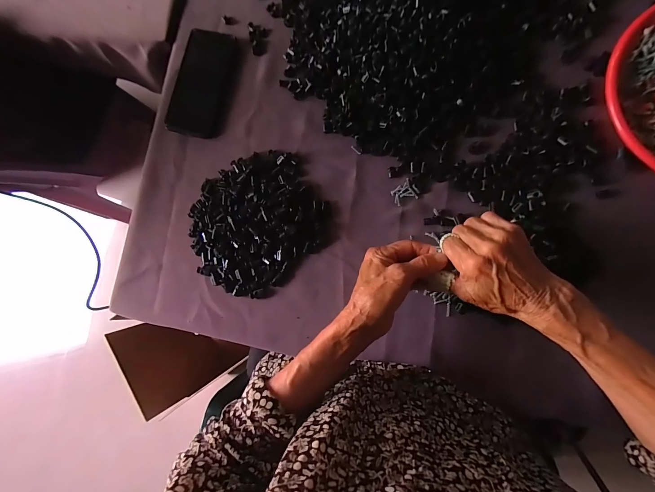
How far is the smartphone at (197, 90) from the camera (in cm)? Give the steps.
Edge pixels: (217, 31), (189, 135)
Real span across the line of sight ≈ 16.0 cm
Apparent span = √((217 - 189)² + (135 - 31)²) = 108 px
Focal length ≈ 300 px
Depth = focal length · real span / apparent span = 300 · 16.0 / 108 = 44.4 cm
